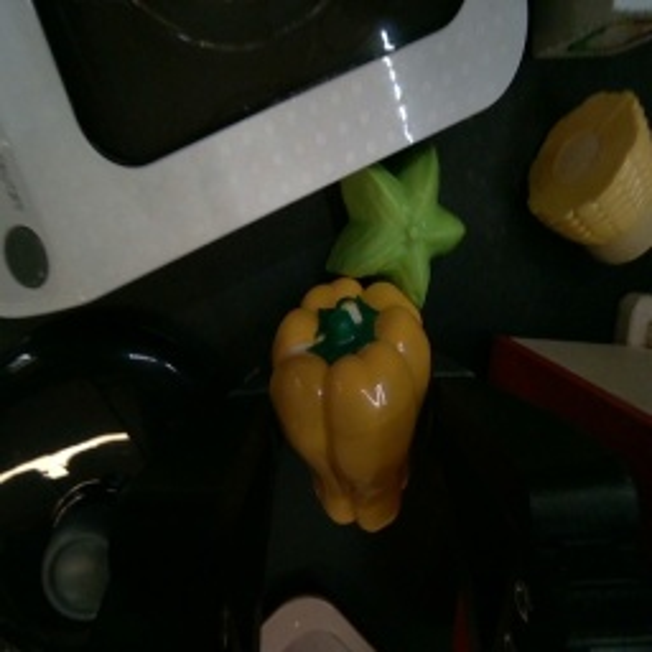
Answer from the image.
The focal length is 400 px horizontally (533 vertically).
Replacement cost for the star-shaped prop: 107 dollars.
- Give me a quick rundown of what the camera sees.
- A dim view of a dark surface with several fake-looking produce items on it, including a glossy bell pepper, a green star-shaped piece and a piece of corn. A large white-framed object with a dark panel sits at the upper left, and dark, shiny hardware fills much of the lower part of the frame.
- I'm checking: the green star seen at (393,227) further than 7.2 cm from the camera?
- yep
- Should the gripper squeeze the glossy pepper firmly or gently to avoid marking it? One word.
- Gently
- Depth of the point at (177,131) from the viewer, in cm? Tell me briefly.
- 12.8 cm or so.
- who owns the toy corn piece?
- Can't tell from the photo.
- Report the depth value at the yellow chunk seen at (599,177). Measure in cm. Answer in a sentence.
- I'd estimate 13.3 cm.
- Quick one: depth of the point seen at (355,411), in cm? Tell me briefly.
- 10.4 cm from the camera.
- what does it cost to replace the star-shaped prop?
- Replacing it costs 107 dollars.
